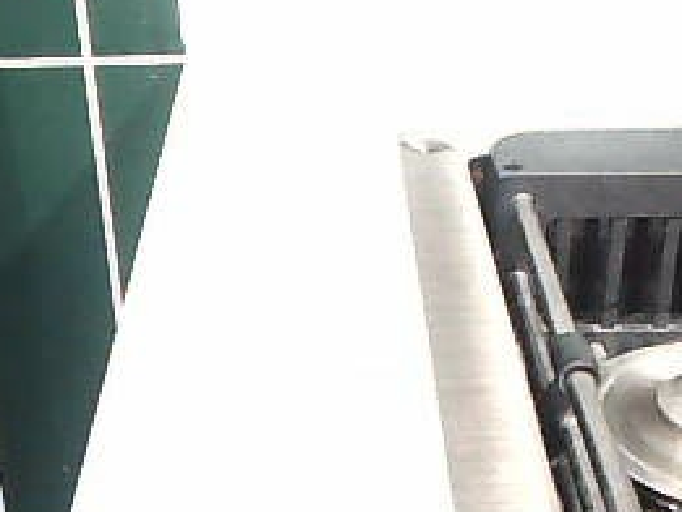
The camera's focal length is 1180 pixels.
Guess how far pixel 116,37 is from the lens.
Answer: It's about 55.3 centimetres away.
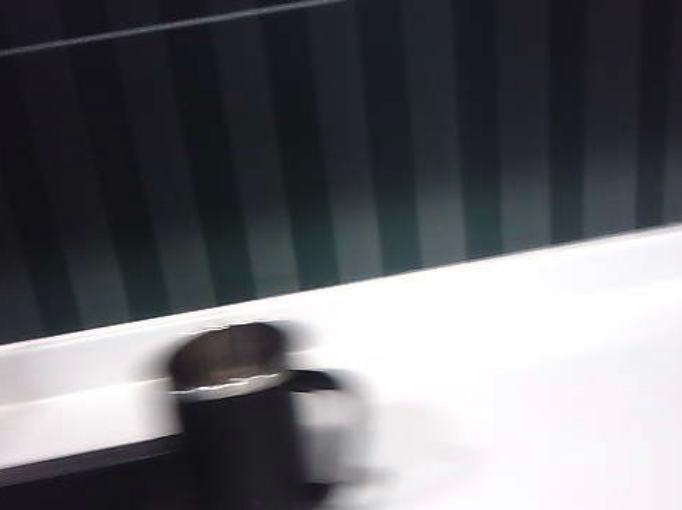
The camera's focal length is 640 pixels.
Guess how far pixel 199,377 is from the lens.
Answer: It's about 35.2 centimetres away.
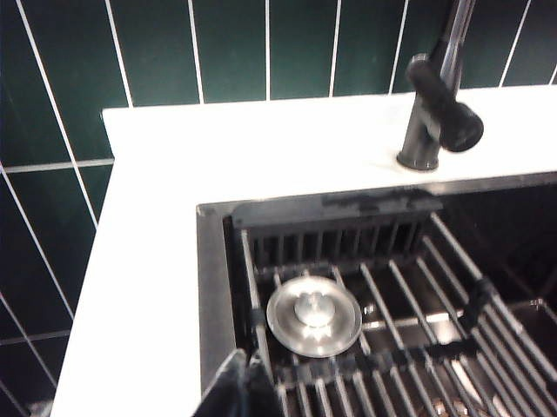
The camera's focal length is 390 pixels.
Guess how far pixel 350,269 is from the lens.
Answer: It's about 42.6 centimetres away.
